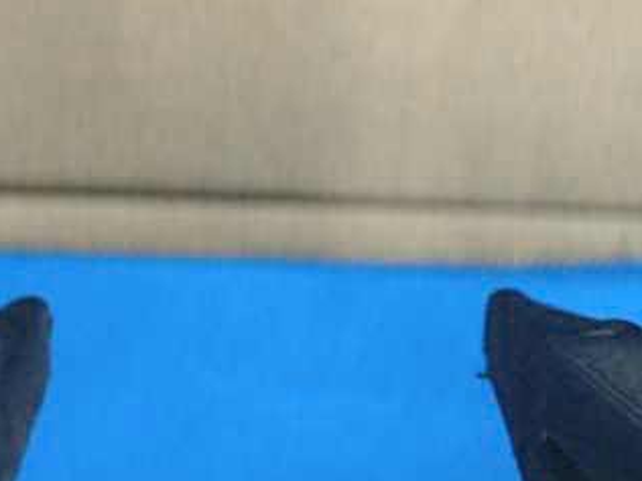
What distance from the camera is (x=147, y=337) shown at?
18.6cm

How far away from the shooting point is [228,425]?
7.36 inches

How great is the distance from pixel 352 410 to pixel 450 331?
1.8cm

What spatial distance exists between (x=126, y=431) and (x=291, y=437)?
0.024 m

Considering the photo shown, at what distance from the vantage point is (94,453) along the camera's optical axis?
0.187 m

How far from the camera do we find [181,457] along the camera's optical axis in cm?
18.7

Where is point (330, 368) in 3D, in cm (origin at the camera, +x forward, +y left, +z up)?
(18.6, -0.1, -1.8)

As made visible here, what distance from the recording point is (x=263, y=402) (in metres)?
0.187

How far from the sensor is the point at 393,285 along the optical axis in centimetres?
18.6

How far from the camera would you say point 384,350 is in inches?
7.33

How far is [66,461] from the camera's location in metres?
0.187

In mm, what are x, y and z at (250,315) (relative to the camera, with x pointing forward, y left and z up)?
(186, 10, -11)

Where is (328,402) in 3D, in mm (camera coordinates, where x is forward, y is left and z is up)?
(187, -1, -24)

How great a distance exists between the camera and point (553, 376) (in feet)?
0.489
